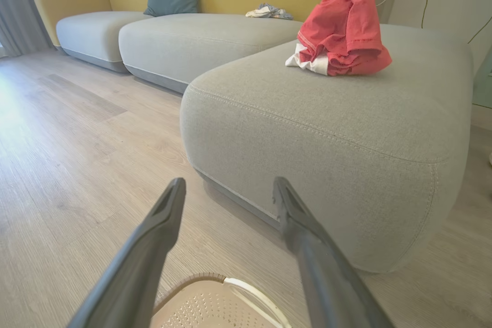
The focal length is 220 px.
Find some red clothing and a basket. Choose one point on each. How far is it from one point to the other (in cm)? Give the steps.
Red clothing: pixel (339, 32), depth ≈ 41.0 cm
Basket: pixel (212, 301), depth ≈ 38.8 cm
Gap across the image ≈ 53.8 cm
Depth gap = 41.0 - 38.8 = 2.2 cm
Straight-line distance = √(gap across the image² + depth gap²) = √(53.8² + 2.2²) = 53.8 cm
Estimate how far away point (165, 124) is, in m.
1.068
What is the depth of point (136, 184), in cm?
75.2
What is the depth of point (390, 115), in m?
0.325
